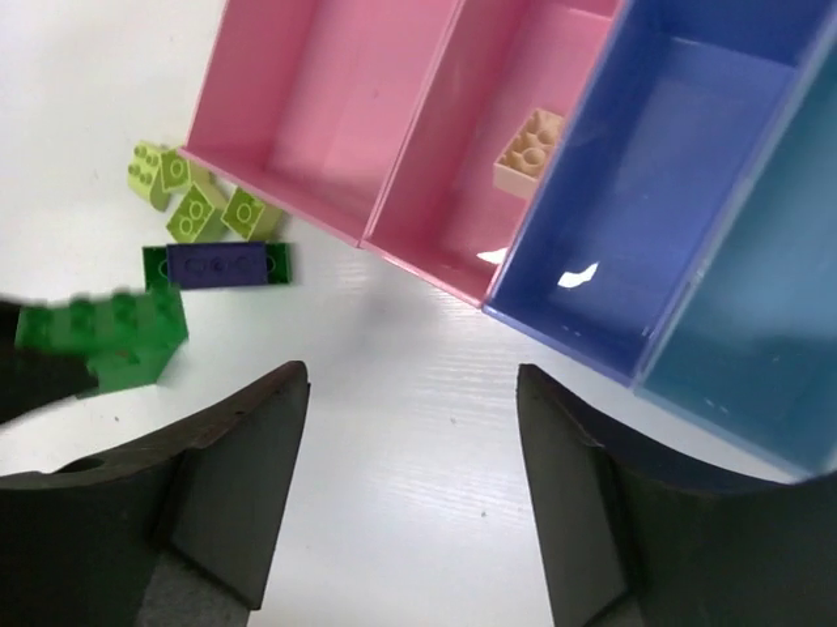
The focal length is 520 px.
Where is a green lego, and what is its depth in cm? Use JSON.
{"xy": [147, 163], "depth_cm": 40.7}
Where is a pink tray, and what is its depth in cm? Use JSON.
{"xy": [364, 114], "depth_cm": 34.5}
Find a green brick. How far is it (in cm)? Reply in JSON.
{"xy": [196, 222], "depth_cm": 39.4}
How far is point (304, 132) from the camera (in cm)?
36.6
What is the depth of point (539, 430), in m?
0.118
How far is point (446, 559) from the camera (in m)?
0.337
